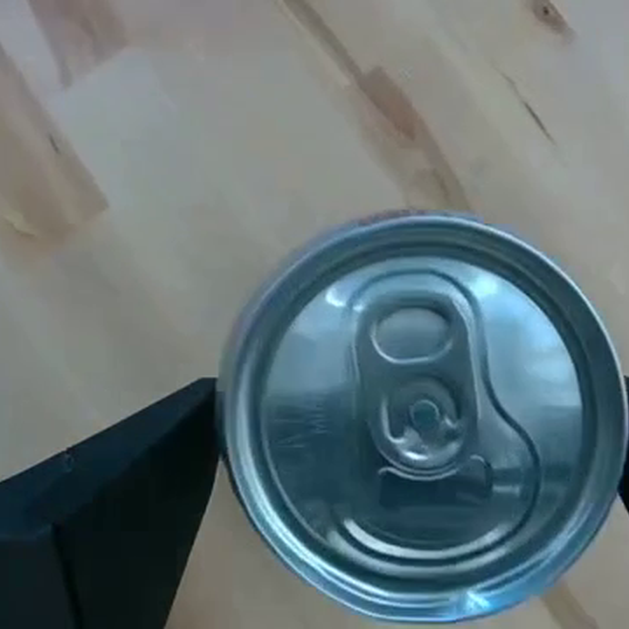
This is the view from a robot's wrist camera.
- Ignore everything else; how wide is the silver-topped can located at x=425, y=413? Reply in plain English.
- The silver-topped can located at x=425, y=413 measures 6.4 centimetres across.
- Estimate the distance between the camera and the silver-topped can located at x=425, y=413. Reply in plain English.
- The silver-topped can located at x=425, y=413 is at a depth of 9.1 centimetres.
